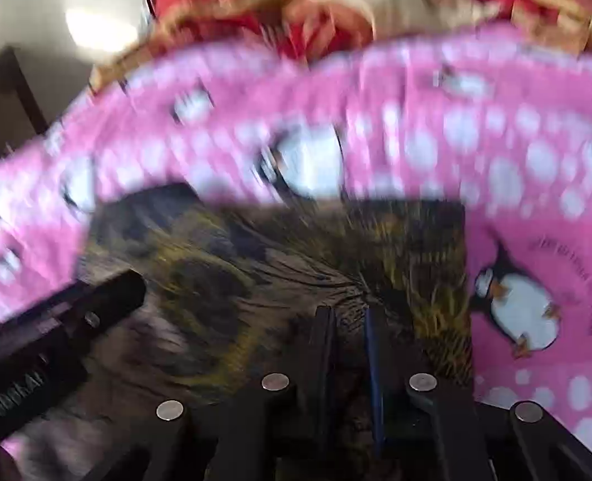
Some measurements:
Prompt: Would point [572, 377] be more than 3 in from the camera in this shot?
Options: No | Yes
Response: Yes

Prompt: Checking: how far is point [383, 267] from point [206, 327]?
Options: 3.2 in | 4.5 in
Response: 3.2 in

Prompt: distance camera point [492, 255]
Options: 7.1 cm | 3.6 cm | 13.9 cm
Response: 13.9 cm

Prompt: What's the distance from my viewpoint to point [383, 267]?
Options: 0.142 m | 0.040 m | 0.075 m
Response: 0.142 m

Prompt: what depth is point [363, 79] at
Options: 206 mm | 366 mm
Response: 206 mm

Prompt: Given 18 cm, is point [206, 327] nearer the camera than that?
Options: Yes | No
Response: Yes

